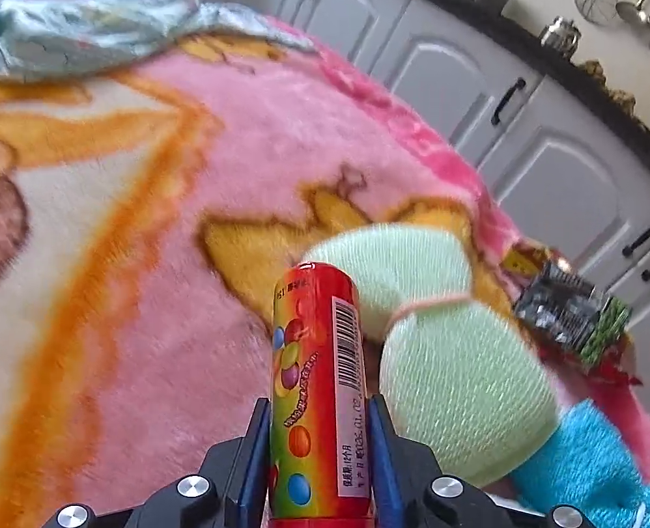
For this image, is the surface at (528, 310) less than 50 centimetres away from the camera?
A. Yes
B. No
A.
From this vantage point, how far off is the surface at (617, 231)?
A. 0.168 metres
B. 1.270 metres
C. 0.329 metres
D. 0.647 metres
D.
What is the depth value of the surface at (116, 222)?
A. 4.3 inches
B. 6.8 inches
B.
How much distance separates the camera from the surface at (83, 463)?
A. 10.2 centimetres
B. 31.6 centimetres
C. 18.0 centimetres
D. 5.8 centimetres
A.
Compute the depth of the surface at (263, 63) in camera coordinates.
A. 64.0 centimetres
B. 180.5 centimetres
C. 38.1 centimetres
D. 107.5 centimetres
C.
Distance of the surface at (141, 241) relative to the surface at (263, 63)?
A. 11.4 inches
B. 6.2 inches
A.
